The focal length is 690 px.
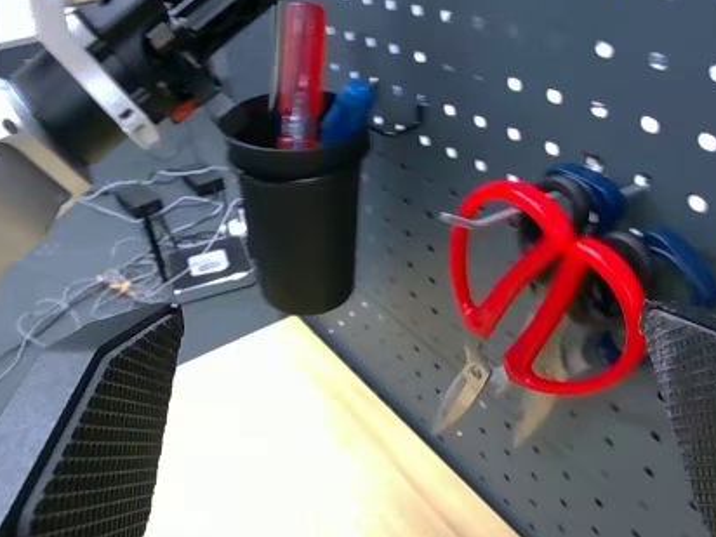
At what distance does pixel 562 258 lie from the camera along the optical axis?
267 mm

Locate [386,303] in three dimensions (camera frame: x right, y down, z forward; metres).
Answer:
(0.022, 0.027, 0.538)

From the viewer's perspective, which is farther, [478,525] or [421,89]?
[478,525]

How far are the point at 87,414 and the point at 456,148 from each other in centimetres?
29.7

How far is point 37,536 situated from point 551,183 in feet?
0.78

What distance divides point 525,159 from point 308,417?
342 mm

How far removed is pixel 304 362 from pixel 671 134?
0.46 metres

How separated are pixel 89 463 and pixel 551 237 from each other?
22.0 centimetres

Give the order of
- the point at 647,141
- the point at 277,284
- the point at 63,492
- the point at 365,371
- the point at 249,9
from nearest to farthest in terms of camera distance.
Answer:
1. the point at 63,492
2. the point at 647,141
3. the point at 249,9
4. the point at 277,284
5. the point at 365,371

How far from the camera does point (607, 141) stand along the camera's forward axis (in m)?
0.26

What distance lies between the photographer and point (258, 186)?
0.36 meters

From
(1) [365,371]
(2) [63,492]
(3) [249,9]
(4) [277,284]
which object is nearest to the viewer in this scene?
(2) [63,492]

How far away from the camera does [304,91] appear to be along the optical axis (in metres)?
0.34

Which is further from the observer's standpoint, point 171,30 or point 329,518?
point 329,518

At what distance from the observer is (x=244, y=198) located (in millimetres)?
379

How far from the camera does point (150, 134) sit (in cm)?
28.6

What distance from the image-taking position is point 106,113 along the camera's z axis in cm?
27.3

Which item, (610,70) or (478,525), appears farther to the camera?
(478,525)

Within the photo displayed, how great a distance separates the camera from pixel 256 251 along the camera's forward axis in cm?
40.3

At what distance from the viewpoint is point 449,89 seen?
331 millimetres

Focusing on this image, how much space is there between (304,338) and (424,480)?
0.708 ft

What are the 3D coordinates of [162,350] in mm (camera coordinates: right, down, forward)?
(-27, 11, 94)

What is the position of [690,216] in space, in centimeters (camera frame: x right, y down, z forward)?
(11.6, -1.8, 24.1)
